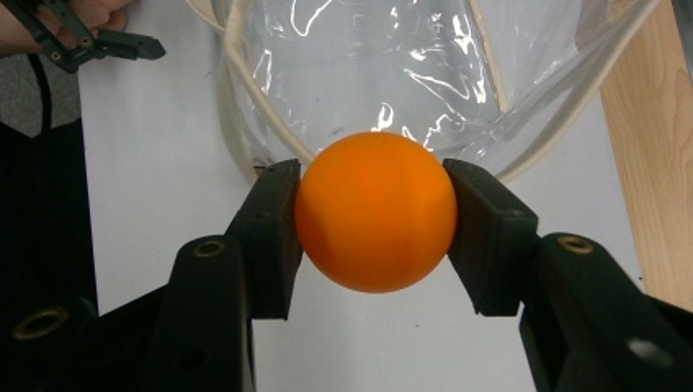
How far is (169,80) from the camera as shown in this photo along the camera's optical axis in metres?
0.350

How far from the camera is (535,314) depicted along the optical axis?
2.86 inches

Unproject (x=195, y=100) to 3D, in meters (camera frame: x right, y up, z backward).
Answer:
(-0.148, 0.093, -0.347)

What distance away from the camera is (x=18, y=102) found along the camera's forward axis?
117.7 centimetres

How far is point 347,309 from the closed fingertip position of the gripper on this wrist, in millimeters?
233

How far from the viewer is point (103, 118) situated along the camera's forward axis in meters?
0.350

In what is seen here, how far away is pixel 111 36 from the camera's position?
25.6 centimetres

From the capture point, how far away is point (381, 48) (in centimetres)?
34.0

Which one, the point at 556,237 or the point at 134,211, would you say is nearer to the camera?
the point at 556,237

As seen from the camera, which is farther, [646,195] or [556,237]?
[646,195]

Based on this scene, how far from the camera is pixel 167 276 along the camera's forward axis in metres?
0.333

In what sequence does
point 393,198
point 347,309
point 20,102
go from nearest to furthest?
1. point 393,198
2. point 347,309
3. point 20,102

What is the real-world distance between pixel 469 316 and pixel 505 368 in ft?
0.180

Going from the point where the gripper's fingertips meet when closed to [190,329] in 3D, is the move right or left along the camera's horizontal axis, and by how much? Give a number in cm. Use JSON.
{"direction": "left", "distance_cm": 3.2}

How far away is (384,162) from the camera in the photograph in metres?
0.091

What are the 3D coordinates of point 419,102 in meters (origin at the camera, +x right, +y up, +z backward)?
(0.069, 0.088, -0.334)

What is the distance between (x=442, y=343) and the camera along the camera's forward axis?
0.318 metres

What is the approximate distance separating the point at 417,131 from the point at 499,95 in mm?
82

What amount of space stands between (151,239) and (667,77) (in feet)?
1.697

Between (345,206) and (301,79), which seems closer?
(345,206)

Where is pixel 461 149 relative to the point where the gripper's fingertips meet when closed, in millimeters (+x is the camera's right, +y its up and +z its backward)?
(99, 50, -218)

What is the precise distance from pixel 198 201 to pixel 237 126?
0.163 metres

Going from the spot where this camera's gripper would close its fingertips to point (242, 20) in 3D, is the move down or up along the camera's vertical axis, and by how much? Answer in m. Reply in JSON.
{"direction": "up", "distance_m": 0.078}

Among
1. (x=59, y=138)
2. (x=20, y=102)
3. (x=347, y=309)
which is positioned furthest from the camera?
(x=20, y=102)

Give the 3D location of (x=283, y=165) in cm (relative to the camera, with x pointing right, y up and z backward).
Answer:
(-1.9, 0.9, -10.9)

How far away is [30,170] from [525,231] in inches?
23.30

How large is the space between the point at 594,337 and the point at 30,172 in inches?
23.81
